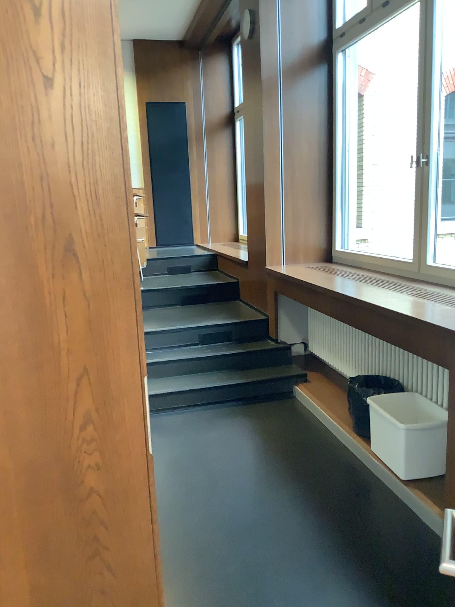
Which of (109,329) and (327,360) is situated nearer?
(109,329)

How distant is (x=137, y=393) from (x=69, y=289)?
32cm

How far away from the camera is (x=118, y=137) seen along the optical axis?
1.14m

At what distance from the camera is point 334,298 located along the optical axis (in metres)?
3.19

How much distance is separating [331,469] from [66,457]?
1983 millimetres

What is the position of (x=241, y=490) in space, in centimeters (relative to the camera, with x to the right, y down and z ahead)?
(8, 103, 269)

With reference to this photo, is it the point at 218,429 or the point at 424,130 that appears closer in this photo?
the point at 424,130

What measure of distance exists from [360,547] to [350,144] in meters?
3.33

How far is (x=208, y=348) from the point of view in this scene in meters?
4.34

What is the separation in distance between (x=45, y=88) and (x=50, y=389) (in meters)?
0.69

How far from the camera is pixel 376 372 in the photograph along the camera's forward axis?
337 cm

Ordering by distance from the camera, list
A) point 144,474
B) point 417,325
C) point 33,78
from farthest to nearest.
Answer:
1. point 417,325
2. point 144,474
3. point 33,78

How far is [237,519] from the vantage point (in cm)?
244

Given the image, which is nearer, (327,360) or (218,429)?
(218,429)

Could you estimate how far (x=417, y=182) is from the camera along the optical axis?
10.6ft

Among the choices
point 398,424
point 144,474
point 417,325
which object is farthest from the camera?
point 398,424

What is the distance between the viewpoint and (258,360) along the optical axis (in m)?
4.20

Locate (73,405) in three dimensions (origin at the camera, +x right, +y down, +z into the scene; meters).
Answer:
(-0.38, 0.27, 1.24)

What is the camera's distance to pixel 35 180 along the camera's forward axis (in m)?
1.13

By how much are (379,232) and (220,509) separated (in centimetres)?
318

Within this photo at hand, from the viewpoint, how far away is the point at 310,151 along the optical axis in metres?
4.40

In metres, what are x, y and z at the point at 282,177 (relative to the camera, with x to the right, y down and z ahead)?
(0.48, -1.03, 4.39)

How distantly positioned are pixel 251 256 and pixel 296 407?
4.90 ft
